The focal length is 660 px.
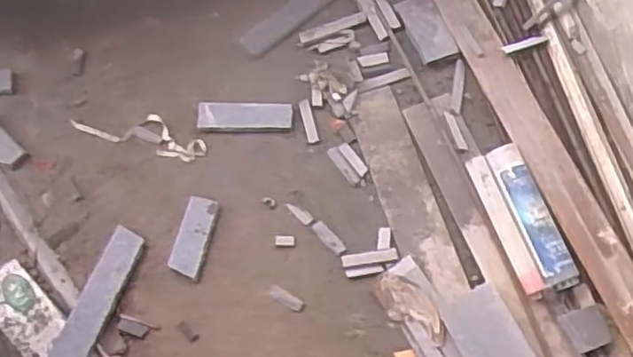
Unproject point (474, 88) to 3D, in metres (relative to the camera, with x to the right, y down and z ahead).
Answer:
(0.298, -0.169, 1.249)

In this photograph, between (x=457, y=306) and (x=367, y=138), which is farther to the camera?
(x=367, y=138)

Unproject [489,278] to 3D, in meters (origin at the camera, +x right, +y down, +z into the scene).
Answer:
(0.292, 0.168, 1.118)

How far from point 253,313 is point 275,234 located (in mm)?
149

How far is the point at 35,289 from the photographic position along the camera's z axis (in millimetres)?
1120

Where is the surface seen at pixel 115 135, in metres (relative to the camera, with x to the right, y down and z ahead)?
(-0.367, -0.079, 1.213)

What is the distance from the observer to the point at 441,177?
3.880 feet

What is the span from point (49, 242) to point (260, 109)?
439mm

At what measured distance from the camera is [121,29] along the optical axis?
1.28 meters

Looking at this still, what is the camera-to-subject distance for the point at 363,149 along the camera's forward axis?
3.976 ft

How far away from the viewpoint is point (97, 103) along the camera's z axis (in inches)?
48.60

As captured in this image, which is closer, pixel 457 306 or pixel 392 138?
pixel 457 306

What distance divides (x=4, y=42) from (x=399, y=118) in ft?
2.50

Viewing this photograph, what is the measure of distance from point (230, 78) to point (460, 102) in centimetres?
43.1

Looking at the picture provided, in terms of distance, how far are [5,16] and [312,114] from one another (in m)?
0.60

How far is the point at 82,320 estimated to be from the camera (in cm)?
107.9

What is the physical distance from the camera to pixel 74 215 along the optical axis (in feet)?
3.89

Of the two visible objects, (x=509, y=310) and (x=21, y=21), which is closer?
(x=509, y=310)

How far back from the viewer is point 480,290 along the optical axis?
111.0 centimetres

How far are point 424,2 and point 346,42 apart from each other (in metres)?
0.17

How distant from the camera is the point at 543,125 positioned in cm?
119.1
